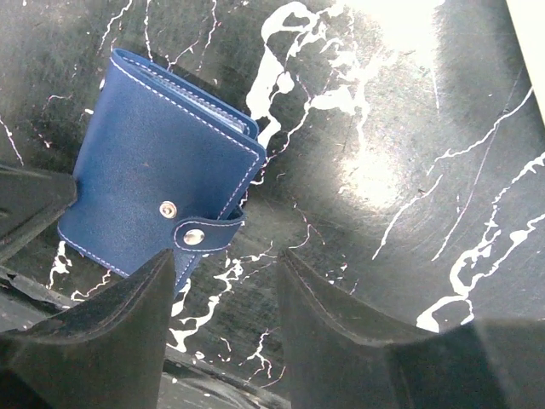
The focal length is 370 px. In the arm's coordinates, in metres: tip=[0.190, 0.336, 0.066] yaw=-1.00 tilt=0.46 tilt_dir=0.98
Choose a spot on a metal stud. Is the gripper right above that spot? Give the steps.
Metal stud: at (194, 236)
Spot straight below the gripper: (220, 226)
Offset right in the image ≈ -0.011 m
Offset up in the image ≈ -0.004 m
Image right, in the arm's axes = (cos(yaw), sin(yaw)) = (cos(-1.00), sin(-1.00)) = (0.540, -0.841)
Image up, in the arm's axes = (-sin(yaw), cos(yaw)) = (0.841, 0.540)
Move = offset right × image right + offset up × image up = -0.011 × (0.540, -0.841) + (-0.004) × (0.841, 0.540) = (-0.009, 0.007) m
Target = tip + move = (0.190, 0.336) + (-0.009, 0.007) = (0.181, 0.343) m
Length of the move = √((-0.009)² + 0.007²) = 0.011 m
Lined up (within 0.02 m)? 0.011 < 0.02, so yes
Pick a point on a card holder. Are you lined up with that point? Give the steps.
Card holder: at (171, 158)
Spot straight below the gripper: (220, 226)
Offset right in the image ≈ -0.023 m
Offset up in the image ≈ 0.029 m
Image right, in the arm's axes = (cos(yaw), sin(yaw)) = (cos(-1.00), sin(-1.00)) = (0.540, -0.841)
Image up, in the arm's axes = (-sin(yaw), cos(yaw)) = (0.841, 0.540)
Move = offset right × image right + offset up × image up = -0.023 × (0.540, -0.841) + 0.029 × (0.841, 0.540) = (0.012, 0.035) m
Target = tip + move = (0.190, 0.336) + (0.012, 0.035) = (0.202, 0.371) m
Length of the move = √(0.012² + 0.035²) = 0.037 m
Lined up (within 0.02 m)? 0.037 ≥ 0.02, so no
